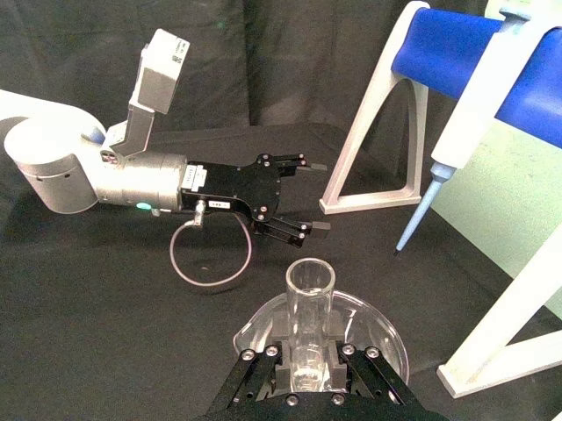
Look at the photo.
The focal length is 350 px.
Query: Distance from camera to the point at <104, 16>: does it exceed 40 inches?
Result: no
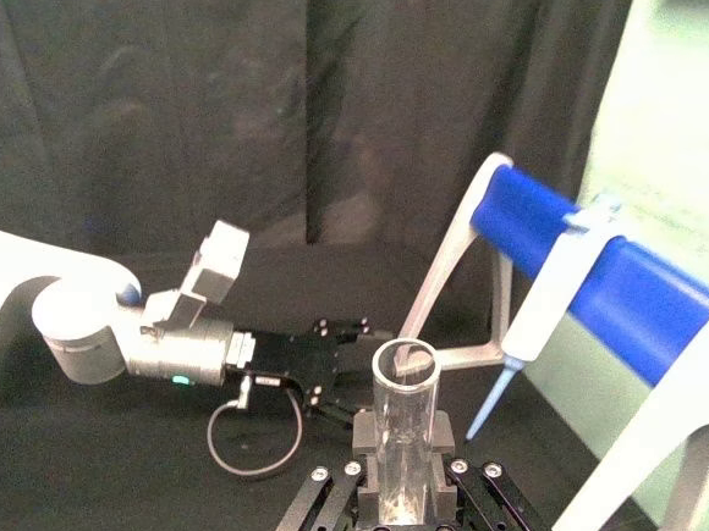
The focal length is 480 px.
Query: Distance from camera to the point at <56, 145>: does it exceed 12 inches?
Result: yes
